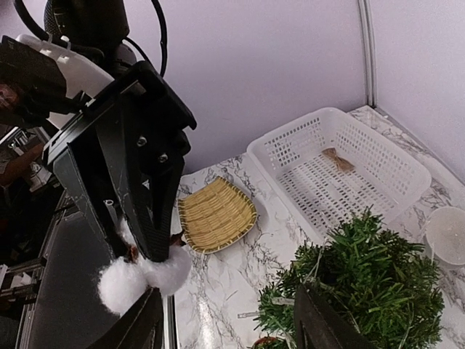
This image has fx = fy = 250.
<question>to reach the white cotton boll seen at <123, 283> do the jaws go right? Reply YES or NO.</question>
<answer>NO</answer>
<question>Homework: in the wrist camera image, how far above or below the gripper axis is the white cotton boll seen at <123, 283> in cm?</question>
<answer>0.1 up</answer>
